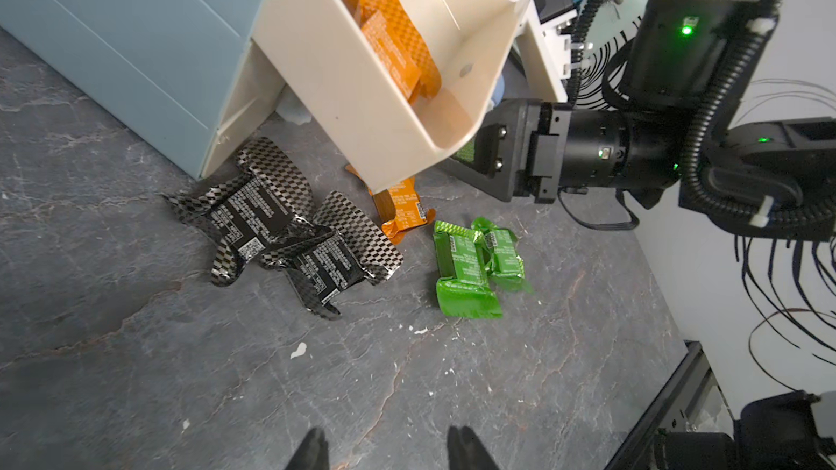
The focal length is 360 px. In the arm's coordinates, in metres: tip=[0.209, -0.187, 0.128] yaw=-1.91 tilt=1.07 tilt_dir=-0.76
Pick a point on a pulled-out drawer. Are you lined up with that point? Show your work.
Pulled-out drawer: pixel (334, 94)
Going straight down, the gripper lands at: (243, 435)
Offset right in the image ≈ -0.021 m (measured parallel to the ground, though from here the point appears right of the landing spot)
Offset up in the image ≈ 0.106 m
Image right, in the arm's axes = (cos(yaw), sin(yaw)) = (cos(-1.91), sin(-1.91)) = (-0.333, -0.943)
Image up, in the arm's axes = (-sin(yaw), cos(yaw)) = (0.943, -0.333)
Move = offset right * image right + offset up * image up = -0.021 * (-0.333, -0.943) + 0.106 * (0.943, -0.333) = (0.107, -0.015) m
Goal = tip + move = (0.209, -0.187) + (0.107, -0.015) = (0.316, -0.202) m
Distance to move = sqrt(0.107^2 + (-0.015)^2) = 0.108 m
Lined up (within 0.02 m)? 0.108 >= 0.02, so no
